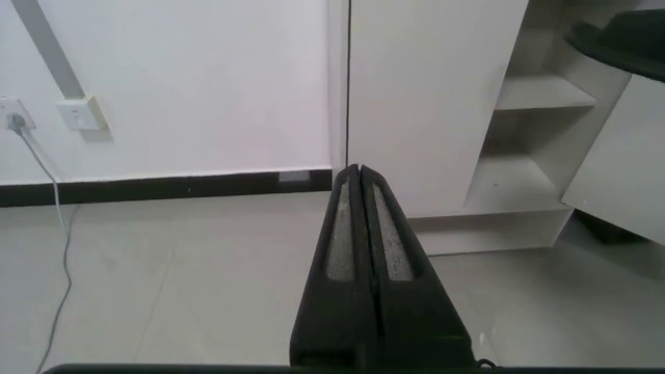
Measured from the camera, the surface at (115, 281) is 26 inches away.
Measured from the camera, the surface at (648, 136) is 19 inches away.
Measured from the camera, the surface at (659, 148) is 19 inches away.
